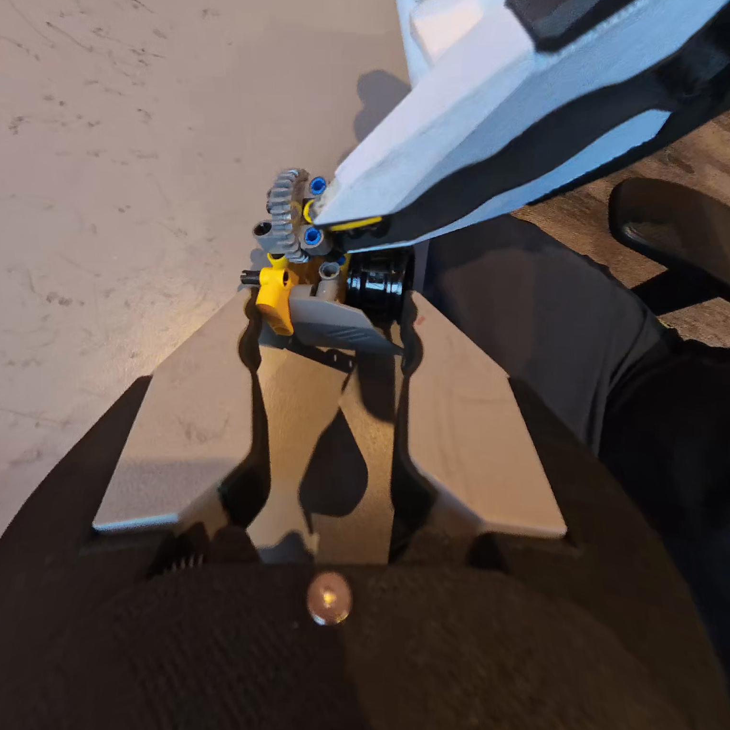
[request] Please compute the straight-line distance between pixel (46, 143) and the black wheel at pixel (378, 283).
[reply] 13 centimeters
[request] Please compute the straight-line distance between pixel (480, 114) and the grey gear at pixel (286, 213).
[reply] 6 centimeters
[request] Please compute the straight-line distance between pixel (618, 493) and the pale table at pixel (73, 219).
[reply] 17 centimeters
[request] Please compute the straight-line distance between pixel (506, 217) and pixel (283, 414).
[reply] 32 centimeters
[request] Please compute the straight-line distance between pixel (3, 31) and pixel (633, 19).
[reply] 21 centimeters
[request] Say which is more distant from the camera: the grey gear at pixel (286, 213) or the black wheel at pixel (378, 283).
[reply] the black wheel
